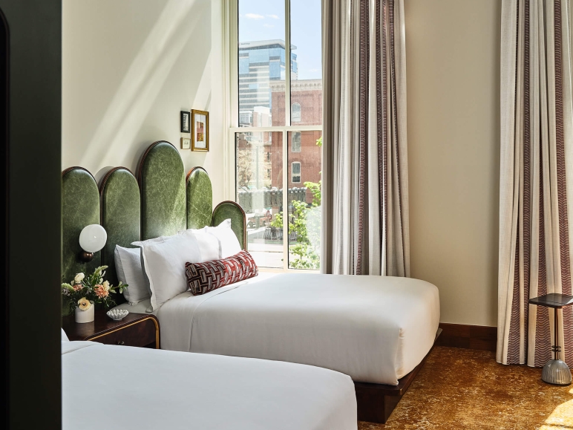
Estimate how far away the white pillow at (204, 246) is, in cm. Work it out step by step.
Opposite edges: (186, 230), (219, 258)
Real span: about 33.6 cm
Span in pixels = sqrt((219 - 186)^2 + (258 - 230)^2) = 43 px
Focal length: about 580 px
Depth = focal length * real span / span in pixels = 580 * 33.6 / 43 = 453.2 cm
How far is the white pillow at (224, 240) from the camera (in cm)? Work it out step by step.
Opposite edges: (220, 223), (232, 255)
Real span: about 28.1 cm
Span in pixels = sqrt((232 - 220)^2 + (255 - 223)^2) = 34 px
Depth = focal length * real span / span in pixels = 580 * 28.1 / 34 = 479.4 cm
